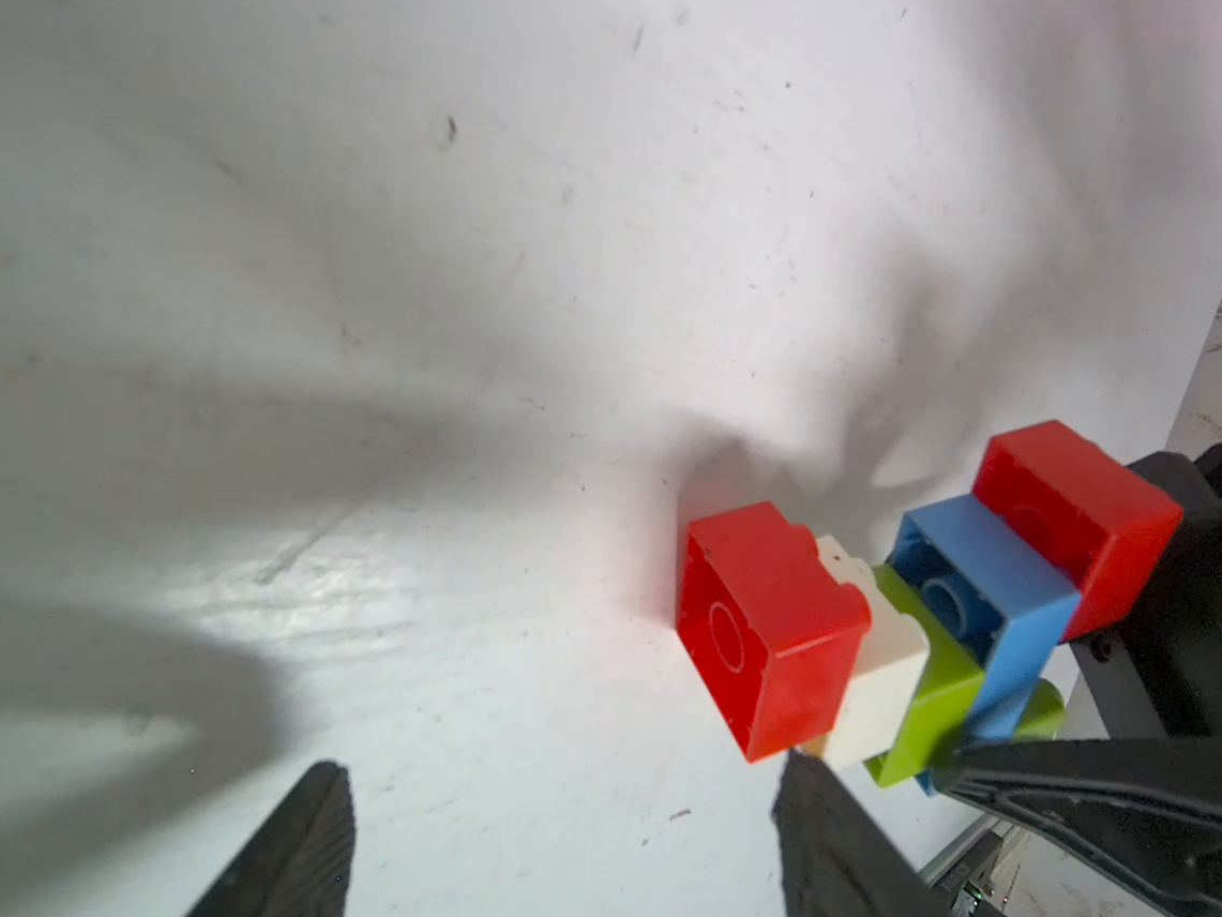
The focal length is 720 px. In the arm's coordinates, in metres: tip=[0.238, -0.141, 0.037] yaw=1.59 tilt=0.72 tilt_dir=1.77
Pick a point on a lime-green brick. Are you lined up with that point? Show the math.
Lime-green brick: pixel (951, 679)
Where the gripper would land if lowered vertically: (449, 665)
Gap right in the picture ≈ 0.092 m
Gap up in the picture ≈ -0.027 m
Picture right, in the arm's axes = (cos(yaw), sin(yaw)) = (cos(1.59), sin(1.59)) = (-0.019, 1.000)
Picture up, in the arm's axes = (-sin(yaw), cos(yaw)) = (-1.000, -0.019)
Move = gap right × picture right + gap up × picture up = 0.092 × (-0.019, 1.000) + (-0.027) × (-1.000, -0.019) = (0.025, 0.093) m
New position = tip + move = (0.238, -0.141) + (0.025, 0.093) = (0.263, -0.048) m
Length of the move = √(0.025² + 0.093²) = 0.096 m
Lined up (within 0.02 m)? 0.096 ≥ 0.02, so no
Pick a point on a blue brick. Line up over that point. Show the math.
Blue brick: pixel (994, 590)
Where the gripper would land if lowered vertically: (449, 665)
Gap right in the picture ≈ 0.102 m
Gap up in the picture ≈ -0.010 m (measured in the arm's xy plane; from this camera angle, the point appears above the landing spot)
Picture right, in the arm's axes = (cos(yaw), sin(yaw)) = (cos(1.59), sin(1.59)) = (-0.019, 1.000)
Picture up, in the arm's axes = (-sin(yaw), cos(yaw)) = (-1.000, -0.019)
Move = gap right × picture right + gap up × picture up = 0.102 × (-0.019, 1.000) + (-0.010) × (-1.000, -0.019) = (0.008, 0.102) m
New position = tip + move = (0.238, -0.141) + (0.008, 0.102) = (0.246, -0.039) m
Length of the move = √(0.008² + 0.102²) = 0.102 m
Lined up before the move (within 0.02 m)? 0.102 ≥ 0.02, so no
